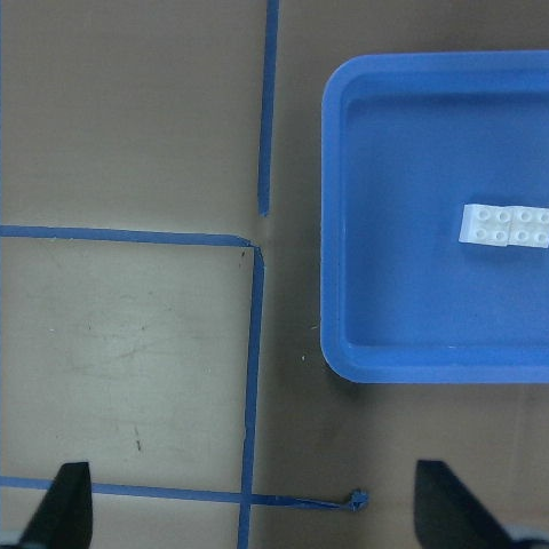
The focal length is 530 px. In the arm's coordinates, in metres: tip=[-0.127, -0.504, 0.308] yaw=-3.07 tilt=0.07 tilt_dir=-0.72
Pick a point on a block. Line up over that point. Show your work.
Block: at (487, 223)
Going straight down, the gripper lands at: (248, 317)
Offset right in the image ≈ 0.198 m
Offset up in the image ≈ 0.079 m
Image right, in the arm's axes = (cos(yaw), sin(yaw)) = (cos(-3.07), sin(-3.07)) = (-0.997, -0.072)
Image up, in the arm's axes = (-sin(yaw), cos(yaw)) = (0.072, -0.997)
Move = offset right × image right + offset up × image up = 0.198 × (-0.997, -0.072) + 0.079 × (0.072, -0.997) = (-0.192, -0.093) m
Target = tip + move = (-0.127, -0.504) + (-0.192, -0.093) = (-0.319, -0.597) m
Length of the move = √((-0.192)² + (-0.093)²) = 0.213 m
Lined up before the move (within 0.02 m)? 0.213 ≥ 0.02, so no
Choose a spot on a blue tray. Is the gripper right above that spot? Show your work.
Blue tray: at (431, 134)
Going straight down, the gripper lands at: (248, 317)
Offset right in the image ≈ 0.158 m
Offset up in the image ≈ 0.155 m
Image right, in the arm's axes = (cos(yaw), sin(yaw)) = (cos(-3.07), sin(-3.07)) = (-0.997, -0.072)
Image up, in the arm's axes = (-sin(yaw), cos(yaw)) = (0.072, -0.997)
Move = offset right × image right + offset up × image up = 0.158 × (-0.997, -0.072) + 0.155 × (0.072, -0.997) = (-0.146, -0.166) m
Target = tip + move = (-0.127, -0.504) + (-0.146, -0.166) = (-0.273, -0.670) m
Length of the move = √((-0.146)² + (-0.166)²) = 0.221 m
Lined up (within 0.02 m)? 0.221 ≥ 0.02, so no
